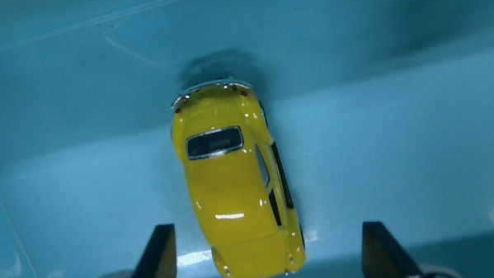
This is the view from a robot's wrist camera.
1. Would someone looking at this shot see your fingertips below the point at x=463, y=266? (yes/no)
No.
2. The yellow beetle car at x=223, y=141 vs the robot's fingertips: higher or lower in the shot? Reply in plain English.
In the shot, the yellow beetle car at x=223, y=141 appears higher than the robot's fingertips.
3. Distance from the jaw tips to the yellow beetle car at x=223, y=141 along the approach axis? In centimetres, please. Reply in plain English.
The yellow beetle car lies ahead of the gripper tips, along the gripper axis, by 1.0 cm.
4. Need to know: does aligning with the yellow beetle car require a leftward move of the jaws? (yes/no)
Yes.
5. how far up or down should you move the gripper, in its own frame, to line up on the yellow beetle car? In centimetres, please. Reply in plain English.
For the arm to point straight at the yellow beetle car, its up/down shift in the gripper's own frame is 3.9 cm up.
